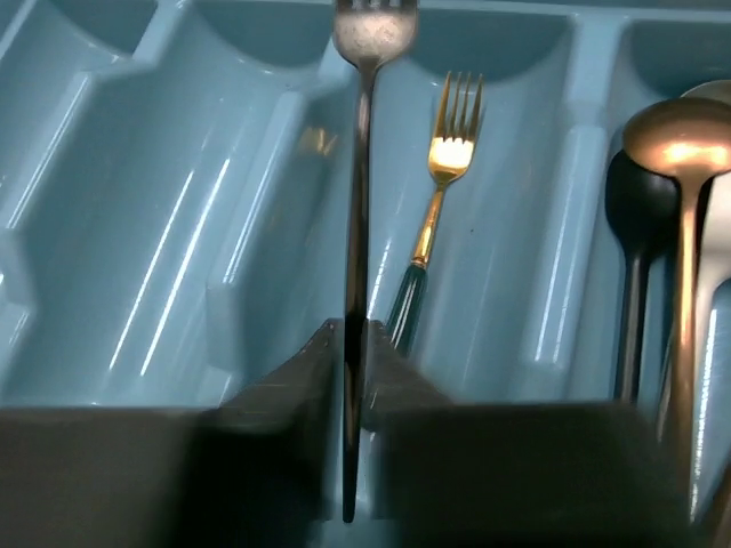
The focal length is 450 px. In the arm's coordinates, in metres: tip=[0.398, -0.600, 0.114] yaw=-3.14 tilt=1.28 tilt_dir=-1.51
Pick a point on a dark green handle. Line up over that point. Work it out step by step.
Dark green handle: at (402, 324)
Where the gripper would land: (351, 329)
Offset right in the image: about 0.008 m
Offset up in the image: about 0.020 m
Image right, in the arm's axes = (cos(yaw), sin(yaw)) = (cos(-3.14), sin(-3.14)) = (-1.000, -0.002)
Image up, in the arm's axes = (-sin(yaw), cos(yaw)) = (0.002, -1.000)
Move = offset right * image right + offset up * image up = 0.008 * (-1.000, -0.002) + 0.020 * (0.002, -1.000) = (-0.008, -0.020) m
Goal = tip + move = (0.398, -0.600) + (-0.008, -0.020) = (0.390, -0.620) m
Length of the move = sqrt((-0.008)^2 + (-0.020)^2) = 0.022 m
Lined up before moving (within 0.02 m)? 0.022 >= 0.02, so no
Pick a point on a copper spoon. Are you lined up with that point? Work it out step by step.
Copper spoon: at (679, 137)
Where the gripper would land: (351, 329)
Offset right in the image: about 0.133 m
Offset up in the image: about 0.084 m
Image right, in the arm's axes = (cos(yaw), sin(yaw)) = (cos(-3.14), sin(-3.14)) = (-1.000, -0.002)
Image up, in the arm's axes = (-sin(yaw), cos(yaw)) = (0.002, -1.000)
Move = offset right * image right + offset up * image up = 0.133 * (-1.000, -0.002) + 0.084 * (0.002, -1.000) = (-0.133, -0.084) m
Goal = tip + move = (0.398, -0.600) + (-0.133, -0.084) = (0.265, -0.684) m
Length of the move = sqrt((-0.133)^2 + (-0.084)^2) = 0.157 m
Lined up (within 0.02 m)? 0.157 >= 0.02, so no
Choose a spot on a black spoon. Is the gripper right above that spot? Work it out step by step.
Black spoon: at (641, 199)
Where the gripper would land: (351, 329)
Offset right in the image: about 0.116 m
Offset up in the image: about 0.062 m
Image right, in the arm's axes = (cos(yaw), sin(yaw)) = (cos(-3.14), sin(-3.14)) = (-1.000, -0.002)
Image up, in the arm's axes = (-sin(yaw), cos(yaw)) = (0.002, -1.000)
Move = offset right * image right + offset up * image up = 0.116 * (-1.000, -0.002) + 0.062 * (0.002, -1.000) = (-0.116, -0.062) m
Goal = tip + move = (0.398, -0.600) + (-0.116, -0.062) = (0.282, -0.662) m
Length of the move = sqrt((-0.116)^2 + (-0.062)^2) = 0.132 m
Lined up (within 0.02 m)? 0.132 >= 0.02, so no
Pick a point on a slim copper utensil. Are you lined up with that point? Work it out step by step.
Slim copper utensil: at (455, 136)
Where the gripper would land: (351, 329)
Offset right in the image: about 0.041 m
Offset up in the image: about 0.120 m
Image right, in the arm's axes = (cos(yaw), sin(yaw)) = (cos(-3.14), sin(-3.14)) = (-1.000, -0.002)
Image up, in the arm's axes = (-sin(yaw), cos(yaw)) = (0.002, -1.000)
Move = offset right * image right + offset up * image up = 0.041 * (-1.000, -0.002) + 0.120 * (0.002, -1.000) = (-0.041, -0.120) m
Goal = tip + move = (0.398, -0.600) + (-0.041, -0.120) = (0.357, -0.720) m
Length of the move = sqrt((-0.041)^2 + (-0.120)^2) = 0.127 m
Lined up (within 0.02 m)? 0.127 >= 0.02, so no
